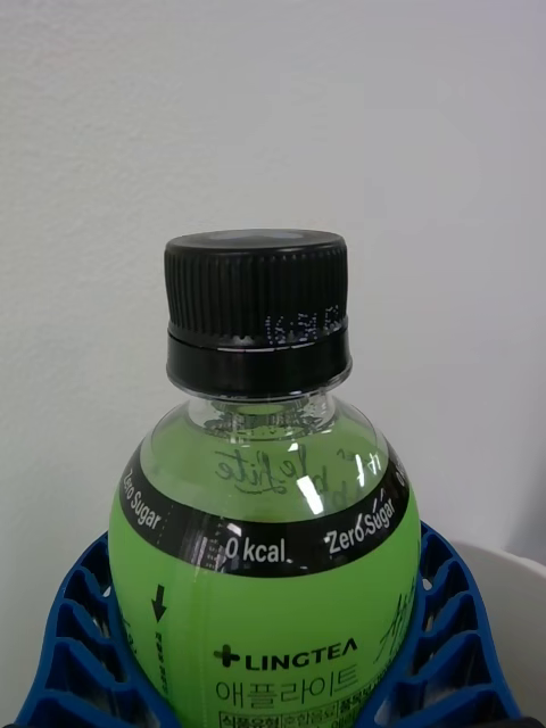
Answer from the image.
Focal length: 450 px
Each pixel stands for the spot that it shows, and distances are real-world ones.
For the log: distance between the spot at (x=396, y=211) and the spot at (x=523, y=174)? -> 14.2 cm
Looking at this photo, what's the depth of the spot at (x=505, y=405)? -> 46.4 cm
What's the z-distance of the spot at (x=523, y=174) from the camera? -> 35.5 cm
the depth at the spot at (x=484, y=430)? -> 45.6 cm
